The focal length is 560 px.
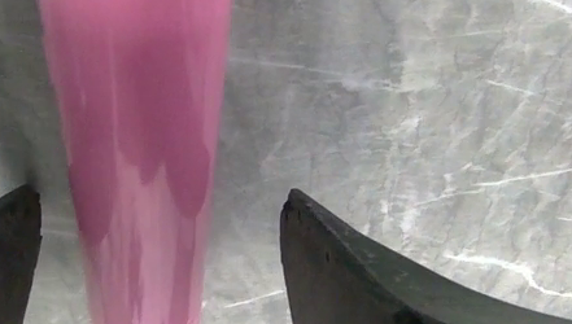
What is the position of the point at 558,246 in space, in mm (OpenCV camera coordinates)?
(99, 31, 231)

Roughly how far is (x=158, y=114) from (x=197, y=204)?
34 mm

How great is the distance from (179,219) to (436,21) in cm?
8.0

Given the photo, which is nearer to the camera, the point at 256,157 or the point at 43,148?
the point at 43,148

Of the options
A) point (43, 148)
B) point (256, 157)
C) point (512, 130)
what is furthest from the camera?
point (512, 130)

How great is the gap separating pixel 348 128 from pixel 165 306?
70mm

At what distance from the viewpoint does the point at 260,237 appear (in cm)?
17.9

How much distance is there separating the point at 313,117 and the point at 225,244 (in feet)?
0.169

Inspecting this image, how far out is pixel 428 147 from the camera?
0.174 meters

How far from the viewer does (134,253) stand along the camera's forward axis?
0.138 meters

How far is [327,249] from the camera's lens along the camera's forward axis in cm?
10.5

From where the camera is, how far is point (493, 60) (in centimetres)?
15.9

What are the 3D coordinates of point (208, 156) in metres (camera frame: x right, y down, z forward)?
(-0.020, -0.001, 0.139)

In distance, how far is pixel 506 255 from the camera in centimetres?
22.5

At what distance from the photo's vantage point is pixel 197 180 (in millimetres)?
138

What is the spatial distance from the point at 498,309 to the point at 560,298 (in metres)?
0.197

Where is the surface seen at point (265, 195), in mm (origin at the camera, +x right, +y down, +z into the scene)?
(-7, 10, 167)

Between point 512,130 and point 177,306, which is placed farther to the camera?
point 512,130

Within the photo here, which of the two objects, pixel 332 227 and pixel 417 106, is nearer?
pixel 332 227

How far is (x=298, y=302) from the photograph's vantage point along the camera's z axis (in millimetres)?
127

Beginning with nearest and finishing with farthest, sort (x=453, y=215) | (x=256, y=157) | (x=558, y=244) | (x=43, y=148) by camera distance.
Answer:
(x=43, y=148), (x=256, y=157), (x=453, y=215), (x=558, y=244)

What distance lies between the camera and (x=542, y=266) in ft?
0.775
